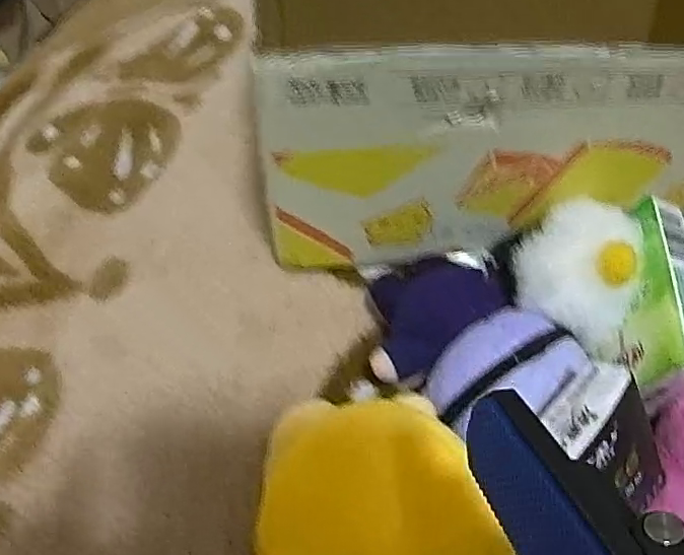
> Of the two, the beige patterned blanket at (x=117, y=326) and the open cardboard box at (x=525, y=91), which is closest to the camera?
the open cardboard box
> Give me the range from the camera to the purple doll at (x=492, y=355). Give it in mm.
210 millimeters
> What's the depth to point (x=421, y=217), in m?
0.251 meters
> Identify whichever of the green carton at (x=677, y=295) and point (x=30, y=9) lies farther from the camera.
point (x=30, y=9)
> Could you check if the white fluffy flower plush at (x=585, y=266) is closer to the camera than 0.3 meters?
yes
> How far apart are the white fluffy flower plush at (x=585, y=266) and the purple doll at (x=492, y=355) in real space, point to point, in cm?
4.7 centimeters
